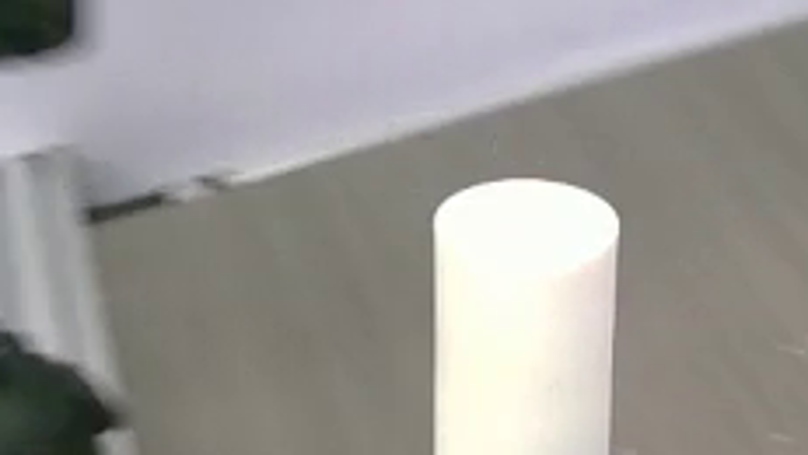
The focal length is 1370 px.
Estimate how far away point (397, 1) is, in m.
0.815
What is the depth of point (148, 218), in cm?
76.2
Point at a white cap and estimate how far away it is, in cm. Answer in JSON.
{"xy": [526, 246], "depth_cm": 11.1}
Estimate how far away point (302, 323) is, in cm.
70.0
